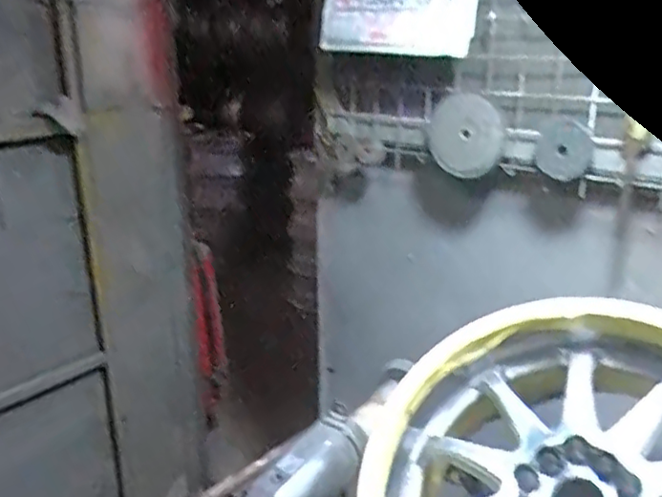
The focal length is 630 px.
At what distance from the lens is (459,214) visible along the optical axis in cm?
112.4

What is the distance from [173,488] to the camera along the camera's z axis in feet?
5.902

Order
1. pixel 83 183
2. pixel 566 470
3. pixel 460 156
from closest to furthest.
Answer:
pixel 566 470 → pixel 460 156 → pixel 83 183

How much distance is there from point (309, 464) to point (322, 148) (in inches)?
23.64

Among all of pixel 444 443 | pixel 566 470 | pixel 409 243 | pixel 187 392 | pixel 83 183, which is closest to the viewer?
pixel 566 470

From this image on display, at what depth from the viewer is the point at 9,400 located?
1.439 meters

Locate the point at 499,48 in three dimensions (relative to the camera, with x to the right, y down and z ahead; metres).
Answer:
(0.252, -0.300, 0.950)

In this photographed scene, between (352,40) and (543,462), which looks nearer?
(543,462)

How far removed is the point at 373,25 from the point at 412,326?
1.907 feet

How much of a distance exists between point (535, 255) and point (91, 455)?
125.4 cm

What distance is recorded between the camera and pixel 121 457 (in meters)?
1.726

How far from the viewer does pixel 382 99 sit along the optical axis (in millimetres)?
1116

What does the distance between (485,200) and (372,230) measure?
0.757 ft

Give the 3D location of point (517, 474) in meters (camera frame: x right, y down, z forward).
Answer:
(0.217, 0.263, 0.738)

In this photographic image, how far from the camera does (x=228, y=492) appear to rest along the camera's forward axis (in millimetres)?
919

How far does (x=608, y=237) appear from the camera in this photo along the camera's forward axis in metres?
0.980

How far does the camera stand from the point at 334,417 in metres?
0.950

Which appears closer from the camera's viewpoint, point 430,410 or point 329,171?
point 430,410

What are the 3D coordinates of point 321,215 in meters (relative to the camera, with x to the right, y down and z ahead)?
(-0.019, -0.066, 1.264)

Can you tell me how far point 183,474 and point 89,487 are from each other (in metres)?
0.259

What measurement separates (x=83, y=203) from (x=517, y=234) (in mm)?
1025

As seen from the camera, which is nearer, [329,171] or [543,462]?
[543,462]

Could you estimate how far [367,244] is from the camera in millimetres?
1234
